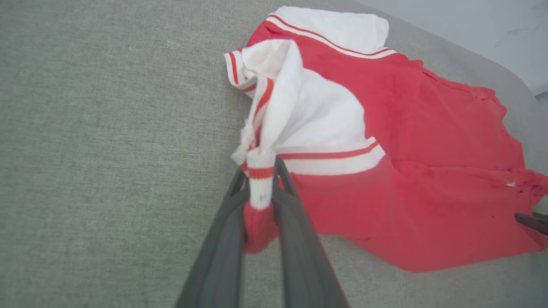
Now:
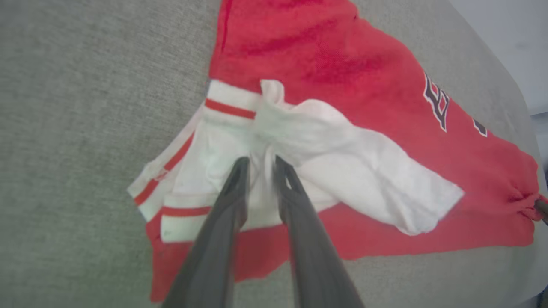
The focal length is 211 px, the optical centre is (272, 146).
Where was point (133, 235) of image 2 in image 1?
out of view
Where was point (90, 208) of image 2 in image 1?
out of view
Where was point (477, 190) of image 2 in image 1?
[473, 249]
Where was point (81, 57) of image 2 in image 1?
[64, 281]
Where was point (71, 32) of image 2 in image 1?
[52, 263]
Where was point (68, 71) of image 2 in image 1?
[57, 296]
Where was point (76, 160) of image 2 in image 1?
out of view
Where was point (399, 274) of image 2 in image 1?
out of view
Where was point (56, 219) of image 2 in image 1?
out of view
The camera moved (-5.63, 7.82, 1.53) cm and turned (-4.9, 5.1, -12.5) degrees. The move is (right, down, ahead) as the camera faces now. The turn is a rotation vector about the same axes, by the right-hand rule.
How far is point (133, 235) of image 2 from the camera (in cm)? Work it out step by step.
Match in image 1: out of view, so can't triangulate
Depth by eye ≈ 9.2 cm
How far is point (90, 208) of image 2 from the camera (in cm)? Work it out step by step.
Match in image 1: out of view, so can't triangulate
Depth by eye ≈ 8.6 cm
